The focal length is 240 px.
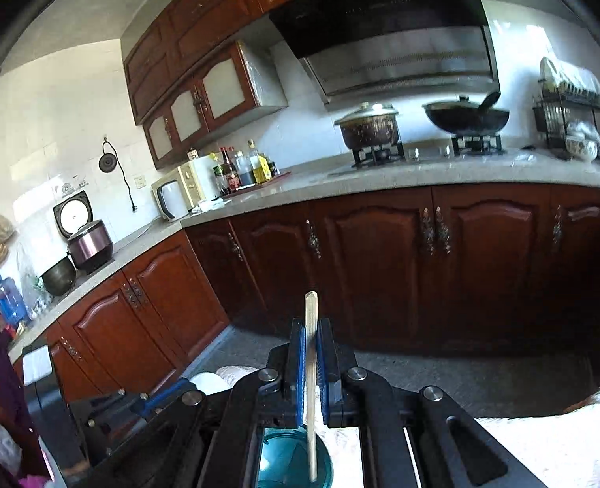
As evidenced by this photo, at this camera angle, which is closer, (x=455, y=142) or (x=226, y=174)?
(x=455, y=142)

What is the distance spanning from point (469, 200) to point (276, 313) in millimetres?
988

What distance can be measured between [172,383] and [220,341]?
42.0 cm

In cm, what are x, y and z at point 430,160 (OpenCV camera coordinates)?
(39.2, -26.1, 63.4)

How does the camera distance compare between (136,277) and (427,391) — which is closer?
(427,391)

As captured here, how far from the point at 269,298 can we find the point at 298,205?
1.727ft

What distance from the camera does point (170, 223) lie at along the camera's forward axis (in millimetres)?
1231

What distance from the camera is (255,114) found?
3.878 ft

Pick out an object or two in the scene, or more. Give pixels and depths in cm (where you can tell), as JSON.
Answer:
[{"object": "teal-rimmed cup", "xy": [290, 468], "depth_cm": 20.6}, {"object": "upright chopstick", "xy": [311, 383]}]

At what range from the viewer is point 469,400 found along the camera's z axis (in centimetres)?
60.5

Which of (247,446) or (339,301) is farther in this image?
(339,301)

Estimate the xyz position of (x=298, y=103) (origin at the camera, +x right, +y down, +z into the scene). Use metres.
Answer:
(-0.012, -0.784, 1.199)

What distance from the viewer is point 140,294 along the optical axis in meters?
0.98

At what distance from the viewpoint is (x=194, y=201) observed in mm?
1362

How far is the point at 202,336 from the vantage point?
4.199ft

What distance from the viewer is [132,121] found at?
1362 millimetres

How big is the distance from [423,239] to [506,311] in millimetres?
426

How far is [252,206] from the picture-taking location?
915mm
